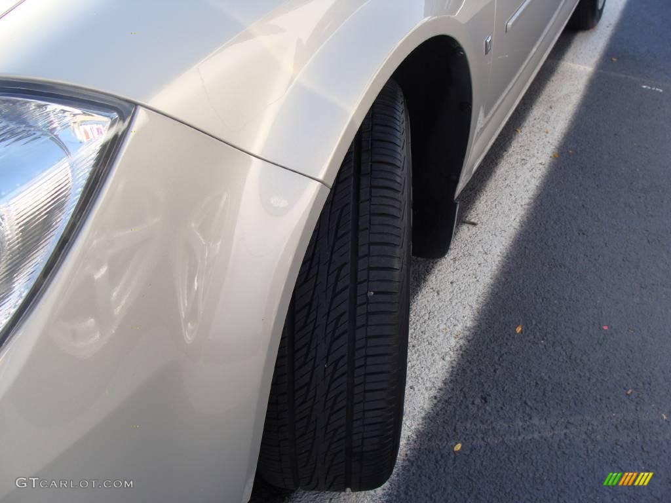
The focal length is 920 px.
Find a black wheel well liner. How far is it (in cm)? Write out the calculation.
Location: (437, 138)
Edges: (432, 257), (439, 35)
Apparent span = sqrt((439 - 432)^2 + (257 - 35)^2) = 222 px
Physical span: about 48.0 cm
Distance = focal length * physical span / apparent span = 920 * 48.0 / 222 = 198.9 cm
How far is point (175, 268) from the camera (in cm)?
128.0
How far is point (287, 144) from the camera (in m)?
1.360
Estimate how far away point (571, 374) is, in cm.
206.7
